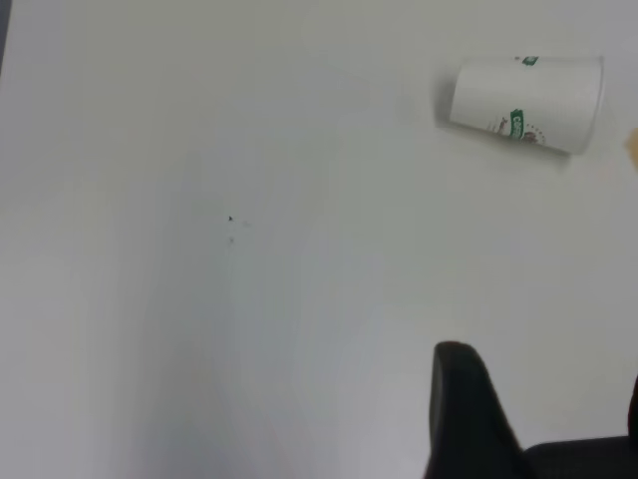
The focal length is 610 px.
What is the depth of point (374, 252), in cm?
53.5
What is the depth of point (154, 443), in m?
0.47
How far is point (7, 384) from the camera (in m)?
0.49
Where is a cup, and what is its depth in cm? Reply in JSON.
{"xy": [523, 103], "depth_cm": 51.7}
